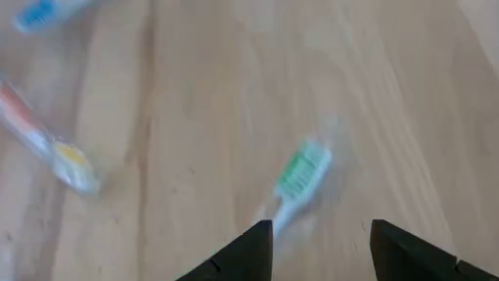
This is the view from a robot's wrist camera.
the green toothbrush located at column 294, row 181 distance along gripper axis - 3.9 cm.
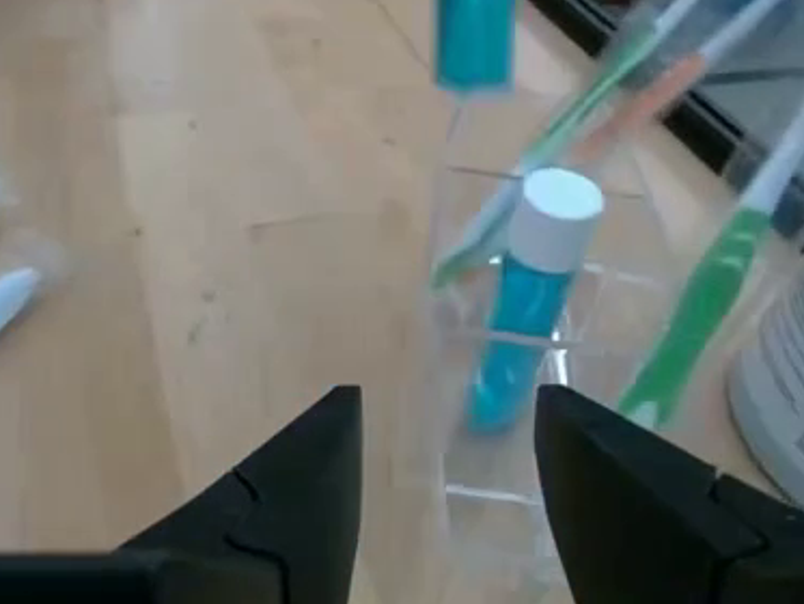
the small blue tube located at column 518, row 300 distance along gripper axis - 10.5 cm.
